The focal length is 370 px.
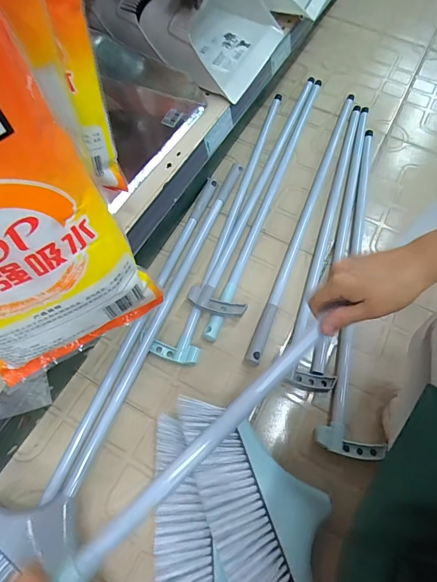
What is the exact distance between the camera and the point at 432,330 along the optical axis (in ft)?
1.024

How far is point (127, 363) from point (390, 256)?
43.2 cm

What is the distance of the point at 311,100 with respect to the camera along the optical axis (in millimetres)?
846

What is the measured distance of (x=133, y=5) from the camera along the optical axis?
0.632 m

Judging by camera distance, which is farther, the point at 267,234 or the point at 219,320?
the point at 267,234

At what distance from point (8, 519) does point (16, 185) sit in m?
0.493

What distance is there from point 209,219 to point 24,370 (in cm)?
47.1

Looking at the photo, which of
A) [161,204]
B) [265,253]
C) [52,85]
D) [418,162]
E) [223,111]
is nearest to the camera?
[52,85]

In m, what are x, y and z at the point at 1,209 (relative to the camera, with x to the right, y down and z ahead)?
(-0.116, -0.044, 0.194)

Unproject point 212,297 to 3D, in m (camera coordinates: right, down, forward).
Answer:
(-0.010, 0.010, 0.626)

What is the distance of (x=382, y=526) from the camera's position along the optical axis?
0.334m

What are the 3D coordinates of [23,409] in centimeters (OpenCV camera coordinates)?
(-22.0, 13.3, 42.4)

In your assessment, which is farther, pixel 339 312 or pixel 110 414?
pixel 110 414

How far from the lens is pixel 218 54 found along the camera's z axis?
0.714 metres

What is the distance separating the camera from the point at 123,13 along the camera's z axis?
0.642 meters

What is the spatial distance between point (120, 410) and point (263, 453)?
0.229 metres

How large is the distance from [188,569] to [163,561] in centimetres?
3.3

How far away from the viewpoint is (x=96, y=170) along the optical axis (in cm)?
44.2

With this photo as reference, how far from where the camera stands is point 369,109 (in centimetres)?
86.1

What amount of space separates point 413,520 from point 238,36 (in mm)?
832

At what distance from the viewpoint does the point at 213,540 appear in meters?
0.486

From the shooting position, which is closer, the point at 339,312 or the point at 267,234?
the point at 339,312

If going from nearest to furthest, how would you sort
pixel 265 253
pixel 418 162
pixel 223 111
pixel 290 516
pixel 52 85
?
pixel 52 85 < pixel 290 516 < pixel 223 111 < pixel 265 253 < pixel 418 162
